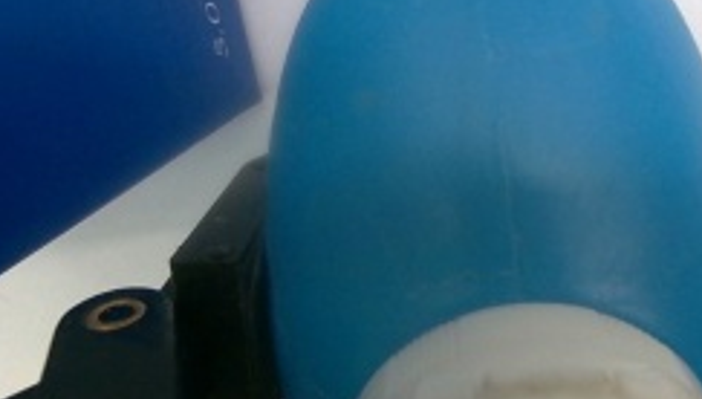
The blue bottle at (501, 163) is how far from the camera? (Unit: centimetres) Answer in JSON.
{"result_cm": 7.2}
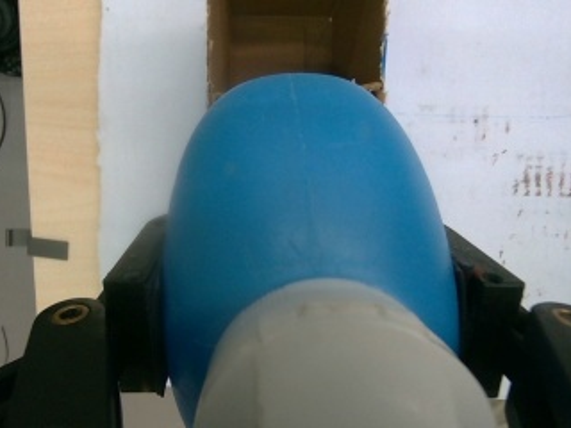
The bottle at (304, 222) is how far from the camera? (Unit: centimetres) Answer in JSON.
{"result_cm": 7.1}
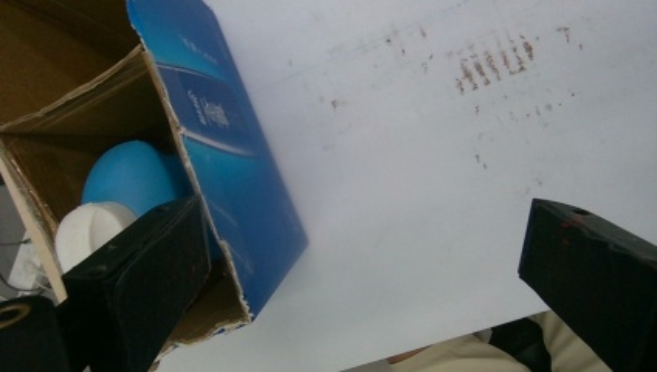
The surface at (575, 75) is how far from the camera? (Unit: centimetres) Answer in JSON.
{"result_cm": 30.4}
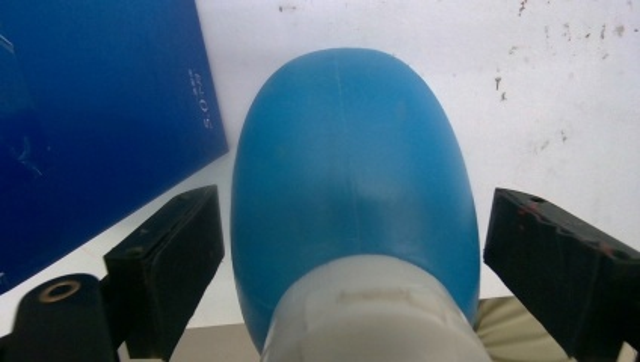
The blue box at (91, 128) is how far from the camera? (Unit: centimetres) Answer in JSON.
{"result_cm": 9.5}
